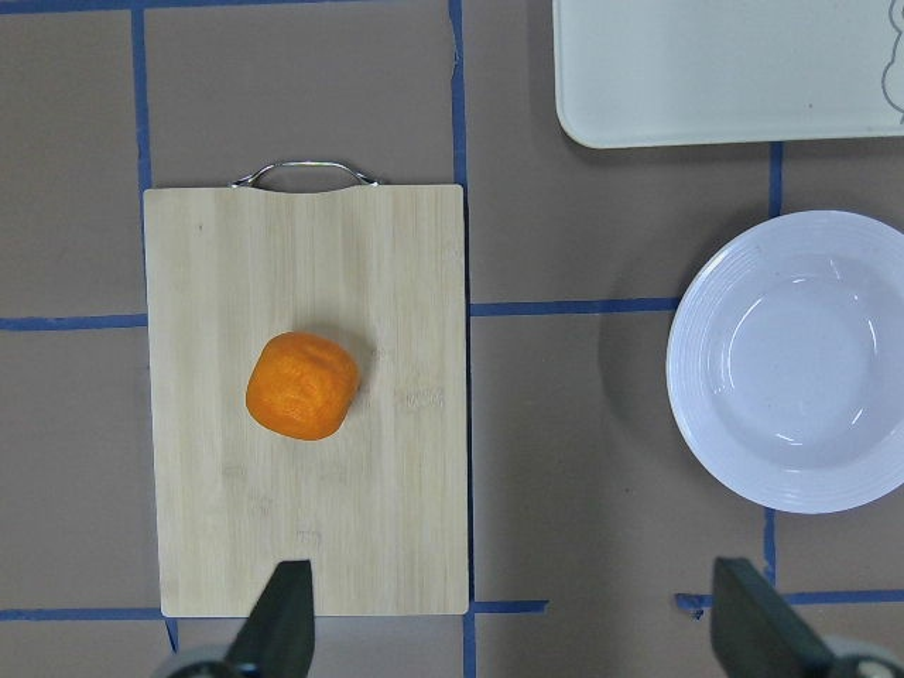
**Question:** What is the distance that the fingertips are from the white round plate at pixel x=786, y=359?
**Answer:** 42.1 centimetres

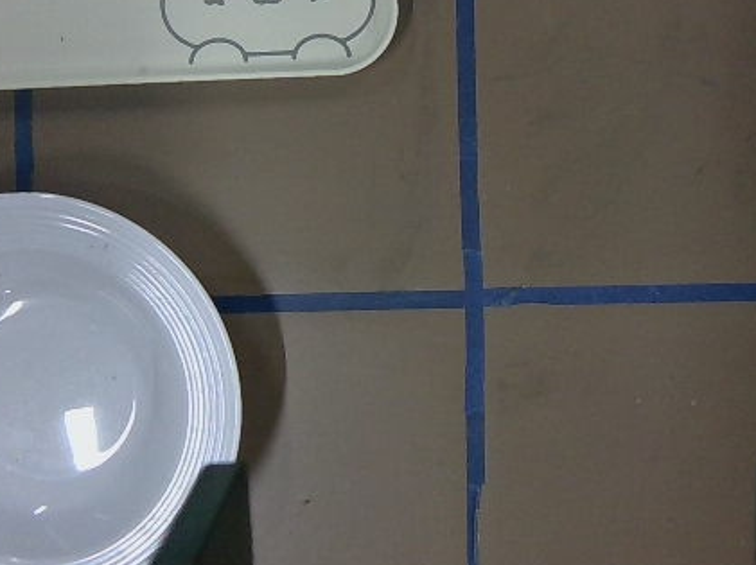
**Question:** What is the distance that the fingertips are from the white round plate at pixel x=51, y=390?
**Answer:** 37.2 centimetres

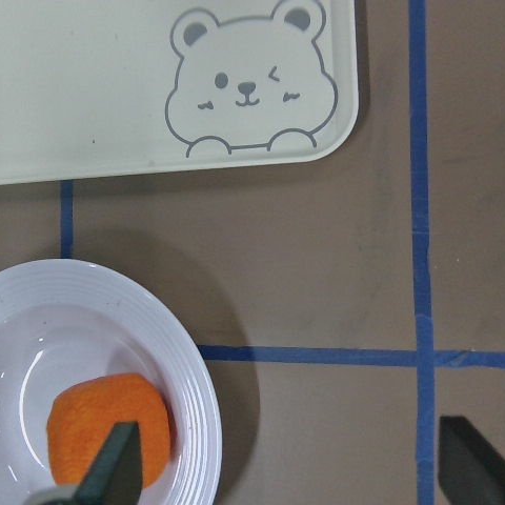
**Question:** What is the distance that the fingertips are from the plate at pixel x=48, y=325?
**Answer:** 23.0 centimetres

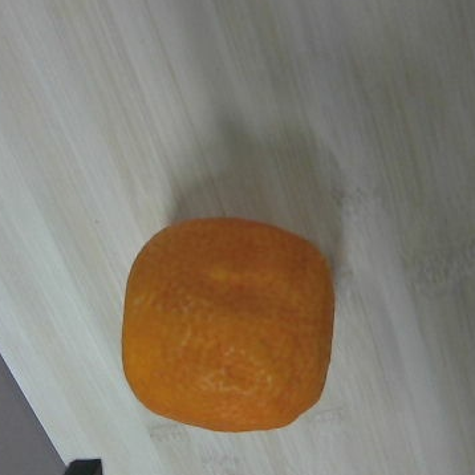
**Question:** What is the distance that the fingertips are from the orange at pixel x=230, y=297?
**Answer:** 5.2 centimetres

